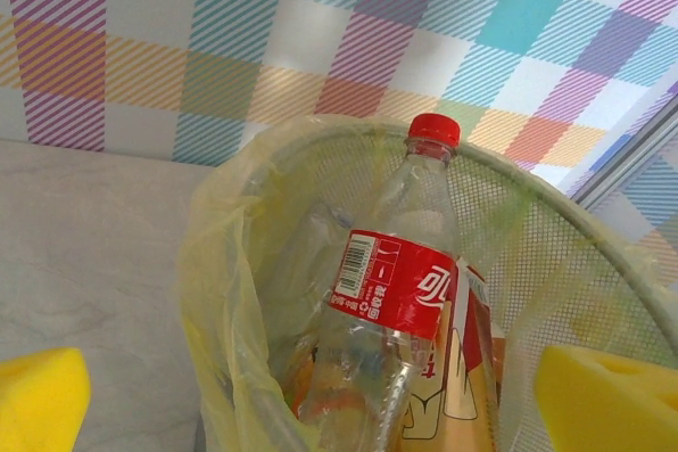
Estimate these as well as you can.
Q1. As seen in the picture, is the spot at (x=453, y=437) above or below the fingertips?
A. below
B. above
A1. A

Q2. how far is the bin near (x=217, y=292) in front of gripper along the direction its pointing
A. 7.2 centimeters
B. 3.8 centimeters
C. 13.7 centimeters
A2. A

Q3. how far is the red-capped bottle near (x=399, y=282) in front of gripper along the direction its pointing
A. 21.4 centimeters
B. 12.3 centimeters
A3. B

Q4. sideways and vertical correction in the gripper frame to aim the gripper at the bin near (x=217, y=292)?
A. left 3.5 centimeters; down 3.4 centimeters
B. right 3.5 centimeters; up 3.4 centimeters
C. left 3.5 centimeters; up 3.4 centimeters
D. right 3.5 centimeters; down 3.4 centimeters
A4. A

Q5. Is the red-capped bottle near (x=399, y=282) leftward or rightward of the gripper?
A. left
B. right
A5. B

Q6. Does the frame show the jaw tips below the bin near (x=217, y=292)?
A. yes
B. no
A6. A

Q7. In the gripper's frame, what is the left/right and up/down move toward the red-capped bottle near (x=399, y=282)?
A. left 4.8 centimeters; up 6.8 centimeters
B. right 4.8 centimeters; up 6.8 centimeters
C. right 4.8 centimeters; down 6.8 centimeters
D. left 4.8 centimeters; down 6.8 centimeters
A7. C

